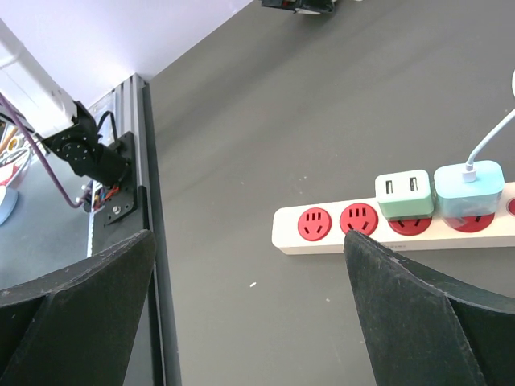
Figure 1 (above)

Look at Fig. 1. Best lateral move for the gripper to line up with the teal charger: right.
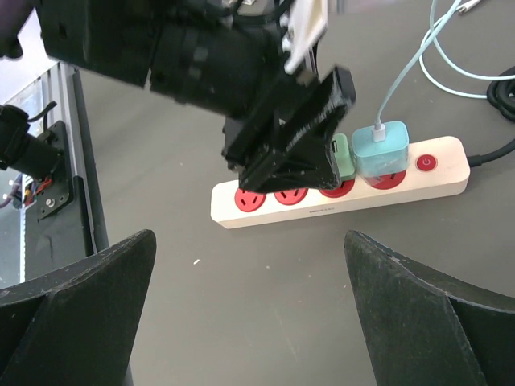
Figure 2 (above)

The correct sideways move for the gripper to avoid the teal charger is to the left.
